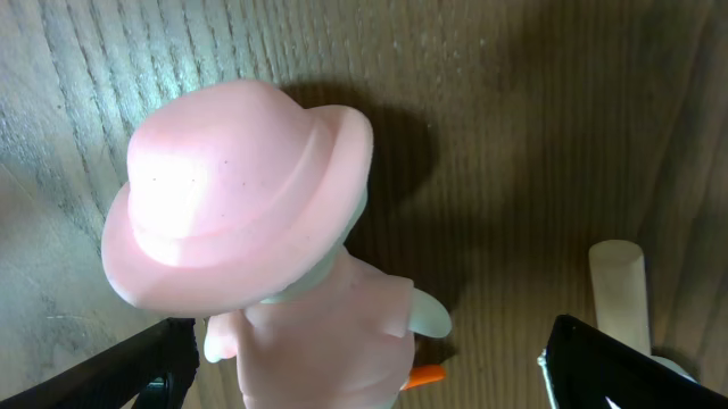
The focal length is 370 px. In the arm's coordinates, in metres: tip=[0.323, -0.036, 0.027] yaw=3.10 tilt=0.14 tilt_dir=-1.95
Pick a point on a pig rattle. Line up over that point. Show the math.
Pig rattle: pixel (239, 205)
Where the gripper would land: (362, 330)
Gap right in the image ≈ -0.025 m
Gap up in the image ≈ 0.039 m
Image right, in the arm's axes = (cos(yaw), sin(yaw)) = (cos(3.10), sin(3.10)) = (-0.999, 0.042)
Image up, in the arm's axes = (-sin(yaw), cos(yaw)) = (-0.042, -0.999)
Move = gap right · image right + gap up · image up = -0.025 · (-0.999, 0.042) + 0.039 · (-0.042, -0.999) = (0.023, -0.040) m
Goal = tip + move = (0.323, -0.036) + (0.023, -0.040) = (0.346, -0.076) m
Distance to move = √(0.023² + (-0.040)²) = 0.046 m
Lined up to begin with (within 0.02 m)? 0.046 ≥ 0.02, so no
